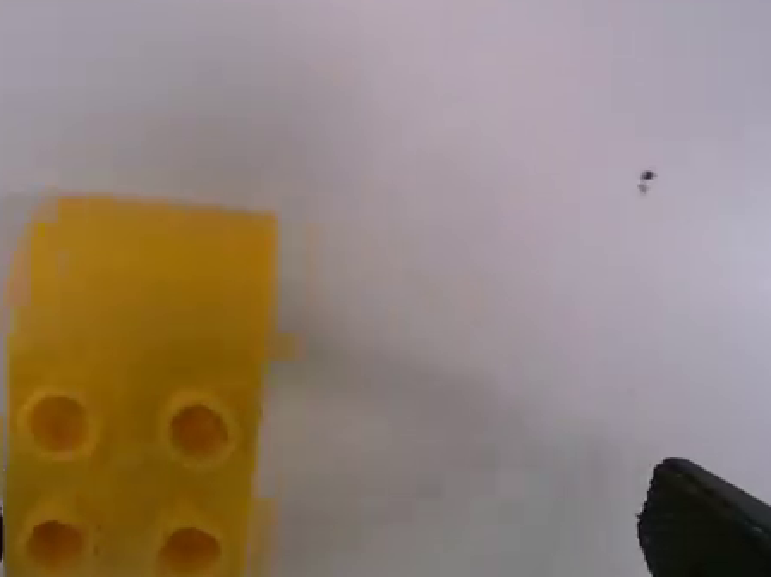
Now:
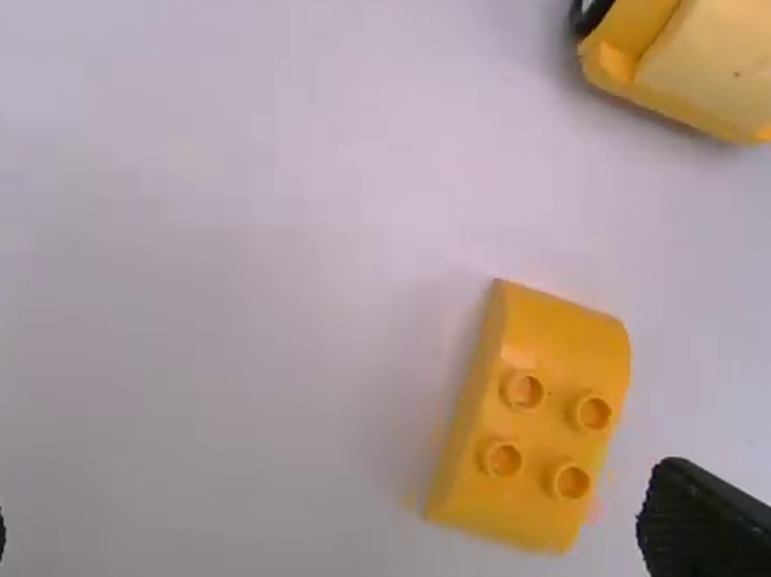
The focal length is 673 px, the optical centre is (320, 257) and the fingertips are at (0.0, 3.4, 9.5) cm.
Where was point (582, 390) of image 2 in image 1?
[162, 398]
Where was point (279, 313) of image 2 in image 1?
out of view
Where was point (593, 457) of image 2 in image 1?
[213, 505]
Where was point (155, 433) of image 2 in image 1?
out of view
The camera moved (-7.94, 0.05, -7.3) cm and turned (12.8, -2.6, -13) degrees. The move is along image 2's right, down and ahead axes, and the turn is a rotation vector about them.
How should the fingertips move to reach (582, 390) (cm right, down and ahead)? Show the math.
In image 1: (162, 398)
Lens distortion: small
Corrected for the turn = (162, 398) rotated by (-12.8, 2.6, 13) degrees = (137, 522)
Parallax in x = 137 - 582 = -445 px
Pixels from centre = 137 - 320 = -183 px
Depth = (focal length * move right - pixels from centre * move ahead) / parallax = (673 * (-7.94) - (-183) * (-7.3)) / (-445) = (-5343.62 - 1335.9) / (-445) = -6679.52 / (-445) = 15.0 cm
Right of the camera = (x - centre x) * depth / focal length = (582 - 320) * 15.0 / 673 = 5.8 cm
Down from the camera = (y - centre y) * depth / focal length = (390 - 257) * 15.0 / 673 = 3.0 cm
Offset = (right, down, depth) - fingertips = (5.8, 3.0, 15.0) - (0.0, 3.4, 9.5) = (5.8, -0.4, 5.5) cm
Would closing now pinch that exact spot? no
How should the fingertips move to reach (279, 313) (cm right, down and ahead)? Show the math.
In image 1: out of view, so can't triangulate
Depth by eye ≈ 17.0 cm
Right of the camera = (x - centre x) * depth / focal length = (279 - 320) * 17.0 / 673 = -1.0 cm
Down from the camera = (y - centre y) * depth / focal length = (313 - 257) * 17.0 / 673 = 1.4 cm
Offset = (right, down, depth) - fingertips = (-1.0, 1.4, 17.0) - (0.0, 3.4, 9.5) = (-1.0, -2.0, 7.5) cm
Would closing now pinch that exact spot? no
